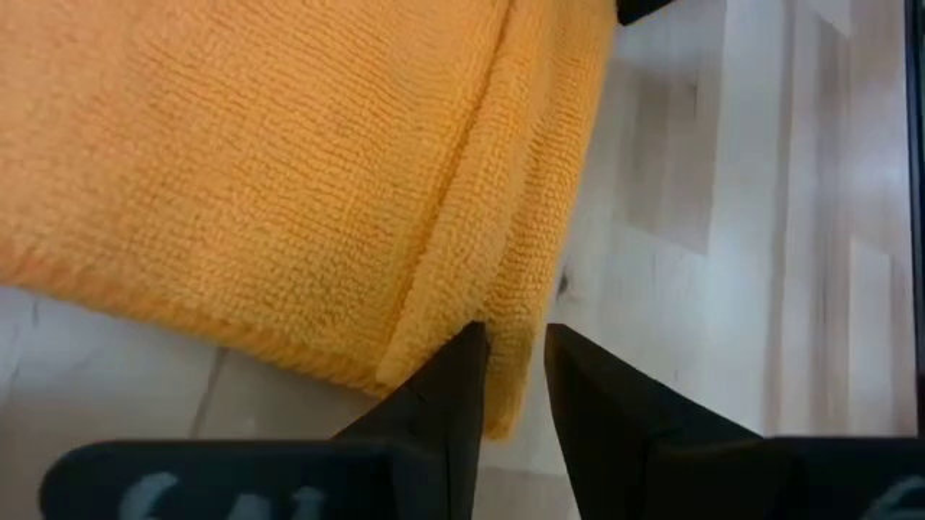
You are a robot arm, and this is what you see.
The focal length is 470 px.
1. I'm trying to aim at the towel located at x=291, y=163 — tell me the sideways and up/down shift. Measure in centimetres. A rough figure will do. Format: JSON Use signs: + is right and up.
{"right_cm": -5, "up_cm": 4}
